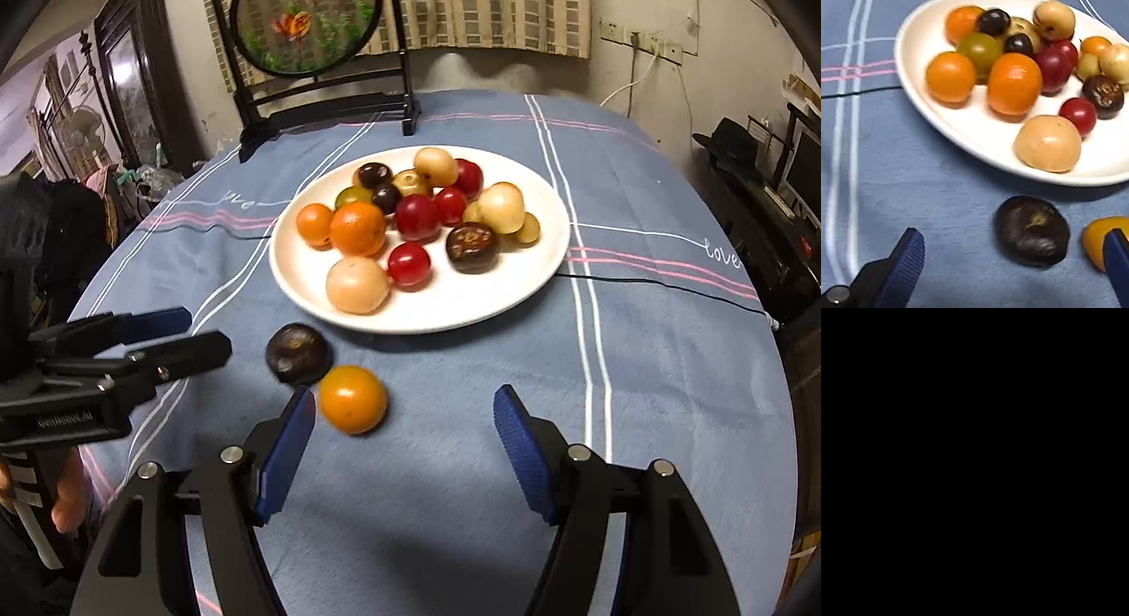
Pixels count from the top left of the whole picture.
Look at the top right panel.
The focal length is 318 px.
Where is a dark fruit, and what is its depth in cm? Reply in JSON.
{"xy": [1032, 230], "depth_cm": 17.4}
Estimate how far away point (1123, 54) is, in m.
0.270
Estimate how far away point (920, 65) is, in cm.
24.7
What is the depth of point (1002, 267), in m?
0.176
